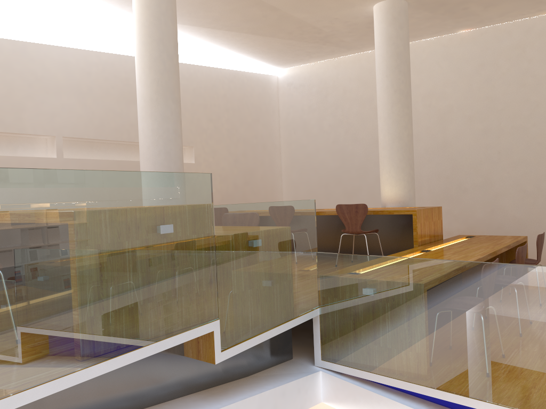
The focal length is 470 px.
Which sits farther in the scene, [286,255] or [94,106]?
[94,106]

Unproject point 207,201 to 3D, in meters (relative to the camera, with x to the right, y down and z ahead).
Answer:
(-0.34, -0.02, 2.43)

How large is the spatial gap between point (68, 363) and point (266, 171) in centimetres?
713

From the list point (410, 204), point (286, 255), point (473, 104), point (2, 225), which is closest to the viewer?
point (2, 225)

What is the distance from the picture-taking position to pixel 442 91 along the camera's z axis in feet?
23.5

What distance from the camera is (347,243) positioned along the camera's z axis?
20.4ft

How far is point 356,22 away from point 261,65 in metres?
2.57

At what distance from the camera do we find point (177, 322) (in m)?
2.23

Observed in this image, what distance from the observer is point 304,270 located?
3210mm

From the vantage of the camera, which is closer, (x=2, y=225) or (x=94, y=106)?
(x=2, y=225)

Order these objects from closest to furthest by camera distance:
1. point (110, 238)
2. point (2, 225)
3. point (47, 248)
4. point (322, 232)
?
1. point (2, 225)
2. point (47, 248)
3. point (110, 238)
4. point (322, 232)

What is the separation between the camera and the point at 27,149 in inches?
221

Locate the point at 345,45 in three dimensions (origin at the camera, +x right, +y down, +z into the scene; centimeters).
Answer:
(115, -255, 755)

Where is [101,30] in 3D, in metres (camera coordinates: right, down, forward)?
(-2.28, -2.33, 6.30)

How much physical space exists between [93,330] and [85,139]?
4694 millimetres

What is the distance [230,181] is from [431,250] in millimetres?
4107

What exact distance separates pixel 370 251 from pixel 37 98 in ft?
14.5

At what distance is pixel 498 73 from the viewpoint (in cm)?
667

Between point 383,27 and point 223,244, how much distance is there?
14.5 feet

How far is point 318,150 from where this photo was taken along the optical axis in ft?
28.2

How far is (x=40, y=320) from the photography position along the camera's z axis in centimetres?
168

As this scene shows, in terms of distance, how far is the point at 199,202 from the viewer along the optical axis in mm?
2380

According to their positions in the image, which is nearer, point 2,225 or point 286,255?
point 2,225
